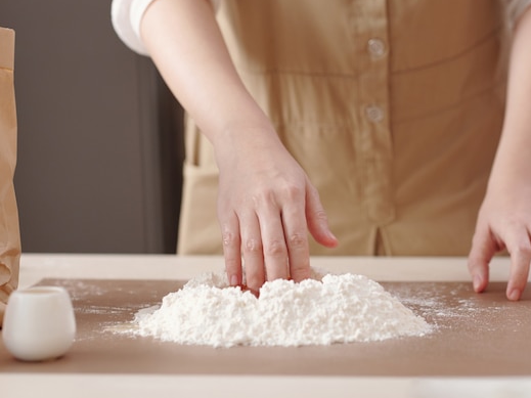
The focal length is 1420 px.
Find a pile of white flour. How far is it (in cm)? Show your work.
Pixel: (280, 314)
Edge pixels: (135, 318), (422, 318)
Span in pixels = 422 - 135 = 287 px
Physical span: about 32.0 cm
Depth = focal length * physical span / span in pixels = 1420 * 32.0 / 287 = 158.3 cm
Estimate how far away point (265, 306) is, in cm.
157.7
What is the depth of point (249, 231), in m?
1.711
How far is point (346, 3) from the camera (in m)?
2.282
